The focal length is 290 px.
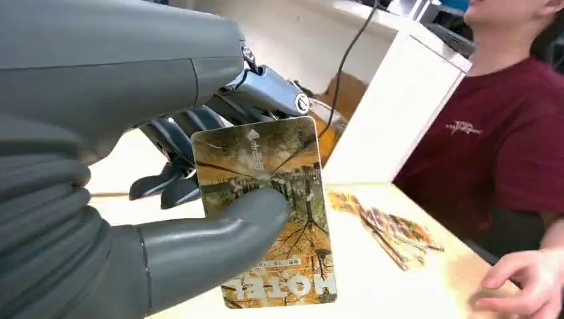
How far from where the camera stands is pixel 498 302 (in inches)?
12.33
